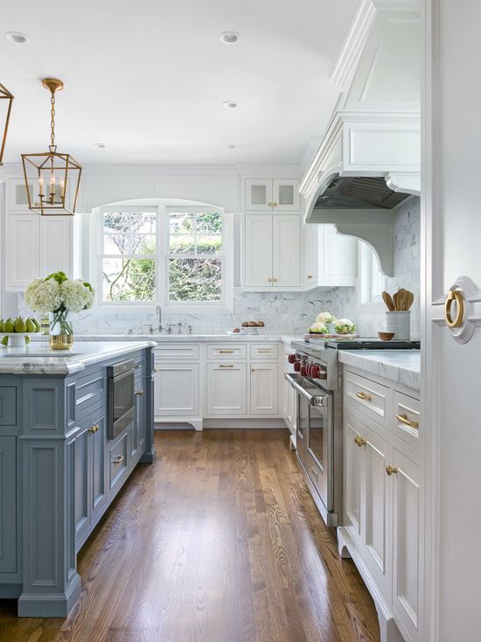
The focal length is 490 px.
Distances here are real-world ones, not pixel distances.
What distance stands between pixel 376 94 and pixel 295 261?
3.00 m

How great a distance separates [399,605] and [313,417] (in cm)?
128

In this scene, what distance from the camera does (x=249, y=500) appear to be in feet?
9.41

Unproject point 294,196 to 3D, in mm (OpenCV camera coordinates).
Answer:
(572, -1327, 5211)

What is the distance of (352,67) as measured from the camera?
3070 millimetres

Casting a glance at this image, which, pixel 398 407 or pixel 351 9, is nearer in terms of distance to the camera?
pixel 398 407

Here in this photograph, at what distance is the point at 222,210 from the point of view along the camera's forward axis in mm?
5418

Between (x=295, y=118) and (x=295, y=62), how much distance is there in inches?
35.2

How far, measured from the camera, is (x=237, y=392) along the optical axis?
4836 mm

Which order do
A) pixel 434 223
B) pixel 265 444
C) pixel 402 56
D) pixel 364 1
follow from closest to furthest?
pixel 434 223 < pixel 402 56 < pixel 364 1 < pixel 265 444

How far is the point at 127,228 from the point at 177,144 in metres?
1.35

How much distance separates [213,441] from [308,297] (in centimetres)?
199

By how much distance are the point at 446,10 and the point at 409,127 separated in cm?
134

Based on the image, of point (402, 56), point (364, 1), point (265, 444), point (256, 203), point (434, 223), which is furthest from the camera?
point (256, 203)

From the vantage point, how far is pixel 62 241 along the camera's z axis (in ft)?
17.1

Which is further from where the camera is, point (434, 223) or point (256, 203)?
point (256, 203)

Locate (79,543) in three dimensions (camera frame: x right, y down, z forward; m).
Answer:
(-0.67, 0.93, 2.04)

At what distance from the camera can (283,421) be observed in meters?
4.95

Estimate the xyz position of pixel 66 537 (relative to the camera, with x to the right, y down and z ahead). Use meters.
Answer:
(-0.63, 0.79, 1.79)

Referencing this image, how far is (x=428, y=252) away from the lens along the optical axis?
109 cm

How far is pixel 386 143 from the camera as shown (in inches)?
90.0

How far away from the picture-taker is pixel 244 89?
3.57 m

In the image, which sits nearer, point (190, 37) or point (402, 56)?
point (402, 56)
